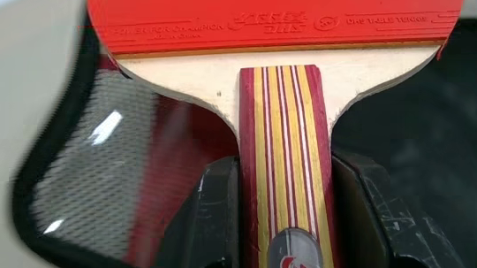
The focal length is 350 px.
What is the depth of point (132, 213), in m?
0.170
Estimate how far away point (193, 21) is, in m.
0.109
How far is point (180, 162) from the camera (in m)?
0.180
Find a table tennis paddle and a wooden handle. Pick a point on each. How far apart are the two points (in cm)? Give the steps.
Table tennis paddle: at (268, 19), depth ≈ 10.9 cm
Wooden handle: at (293, 256), depth ≈ 6.9 cm
Gap in the image plane ≈ 6.0 cm
Depth gap = 10.9 - 6.9 = 4.0 cm
Distance = √(gap in the image plane² + depth gap²) = √(6.0² + 4.0²) = 7.2 cm
